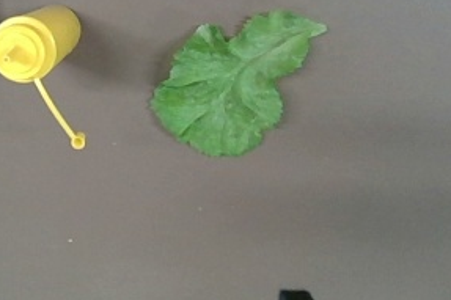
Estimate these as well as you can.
To carry something from the yellow squeeze bottle at x=32, y=47 over to the green lettuce leaf at x=238, y=84, which direction in the camera image does the arm travel, left or right?
Answer:
Right
Suppose an object were set at the exact midpoint of the yellow squeeze bottle at x=32, y=47 and the green lettuce leaf at x=238, y=84. Would it show up left of the yellow squeeze bottle at x=32, y=47 in the image?
Answer:
No
